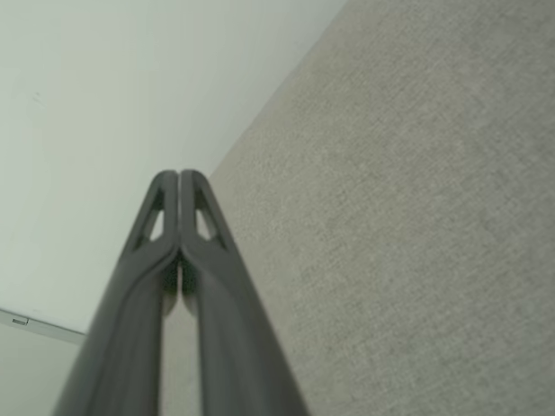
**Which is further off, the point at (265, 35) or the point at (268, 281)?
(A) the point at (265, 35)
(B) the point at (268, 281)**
(A)

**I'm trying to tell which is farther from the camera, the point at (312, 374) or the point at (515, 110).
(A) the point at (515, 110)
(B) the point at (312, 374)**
(B)

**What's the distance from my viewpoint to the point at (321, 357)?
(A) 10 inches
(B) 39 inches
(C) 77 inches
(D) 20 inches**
(A)

